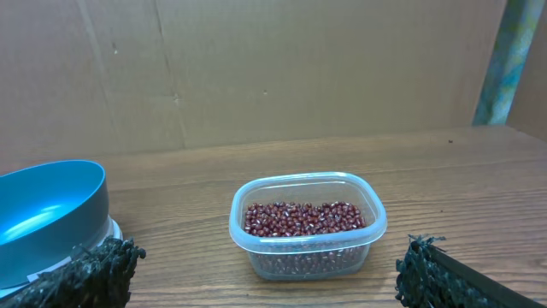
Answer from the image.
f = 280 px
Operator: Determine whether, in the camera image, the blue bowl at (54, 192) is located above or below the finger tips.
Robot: The blue bowl at (54, 192) appears above the finger tips in the camera image.
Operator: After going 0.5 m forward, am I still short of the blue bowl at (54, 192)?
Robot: No.
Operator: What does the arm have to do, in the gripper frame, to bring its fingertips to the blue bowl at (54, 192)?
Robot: You'd move 29.3 cm to the left, 13.1 cm down and 23.9 cm forward.
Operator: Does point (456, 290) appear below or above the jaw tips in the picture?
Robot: In the picture, point (456, 290) is below the jaw tips.
